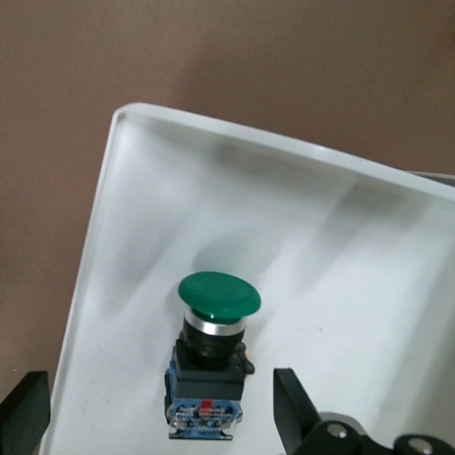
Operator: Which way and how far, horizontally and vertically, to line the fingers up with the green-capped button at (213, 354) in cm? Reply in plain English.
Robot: Slide 2.4 centimetres right and 0.5 centimetres up.
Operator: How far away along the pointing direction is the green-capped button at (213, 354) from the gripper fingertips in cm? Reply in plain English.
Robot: That'd be 1.1 centimetres.
